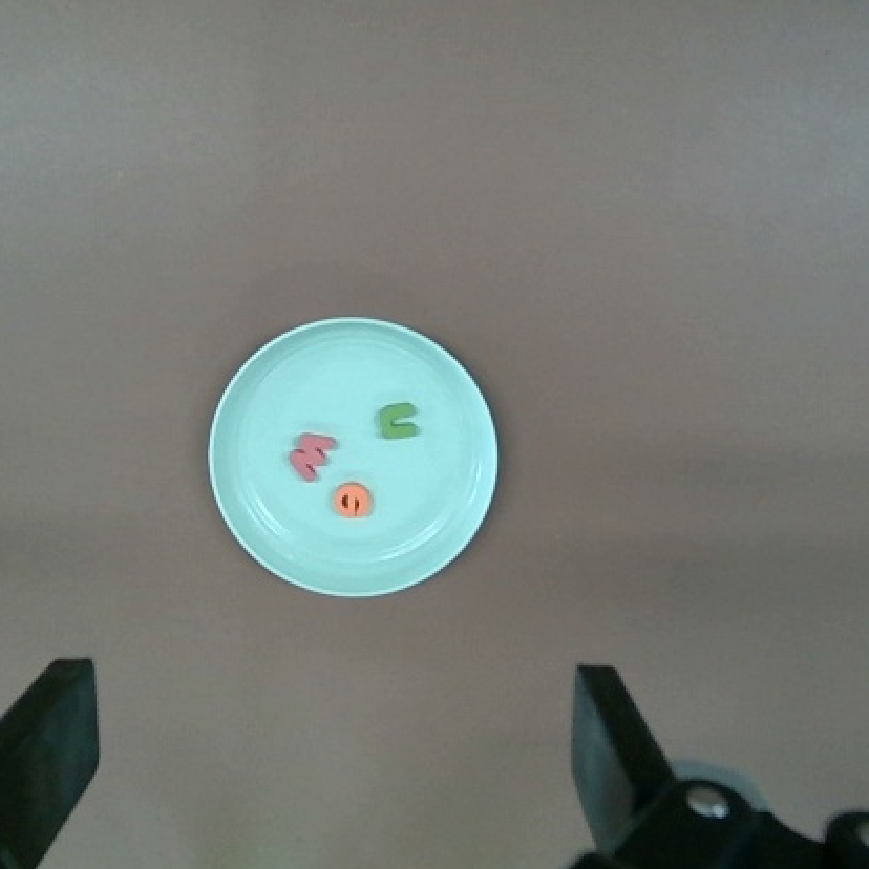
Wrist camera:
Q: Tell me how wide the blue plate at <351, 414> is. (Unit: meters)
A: around 0.198 meters
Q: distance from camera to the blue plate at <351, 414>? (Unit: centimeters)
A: around 57.5 centimeters
